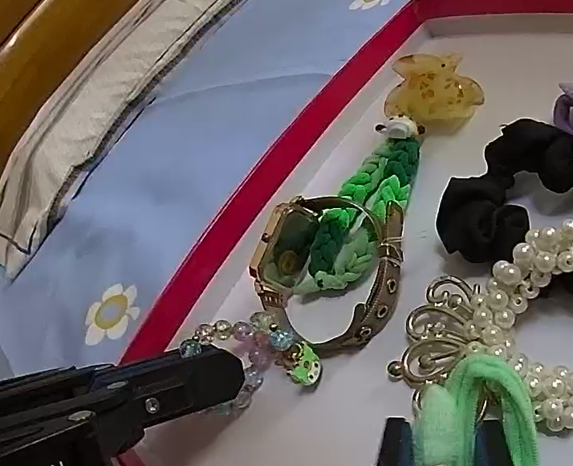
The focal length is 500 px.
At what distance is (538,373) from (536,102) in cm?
13.2

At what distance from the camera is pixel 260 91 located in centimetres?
36.6

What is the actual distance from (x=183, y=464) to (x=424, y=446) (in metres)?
0.119

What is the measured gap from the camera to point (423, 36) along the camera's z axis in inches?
10.93

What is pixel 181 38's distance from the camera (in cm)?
57.9

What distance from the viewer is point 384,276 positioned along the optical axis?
0.168 m

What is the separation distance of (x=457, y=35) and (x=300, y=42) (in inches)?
6.16

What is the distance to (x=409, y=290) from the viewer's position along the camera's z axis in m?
0.172

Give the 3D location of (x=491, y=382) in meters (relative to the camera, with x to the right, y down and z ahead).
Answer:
(0.051, 0.038, 0.113)

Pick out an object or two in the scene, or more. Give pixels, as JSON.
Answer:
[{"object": "green hair tie", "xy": [463, 388]}]

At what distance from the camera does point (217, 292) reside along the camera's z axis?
9.10 inches

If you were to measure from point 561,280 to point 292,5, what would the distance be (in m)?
0.426

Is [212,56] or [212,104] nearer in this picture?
[212,104]

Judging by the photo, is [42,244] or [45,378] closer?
[45,378]

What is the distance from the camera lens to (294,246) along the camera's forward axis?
0.656 ft

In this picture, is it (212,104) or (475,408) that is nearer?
(475,408)

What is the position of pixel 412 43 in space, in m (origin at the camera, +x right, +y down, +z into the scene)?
(0.069, -0.116, 0.277)

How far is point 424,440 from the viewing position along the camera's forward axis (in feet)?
0.373
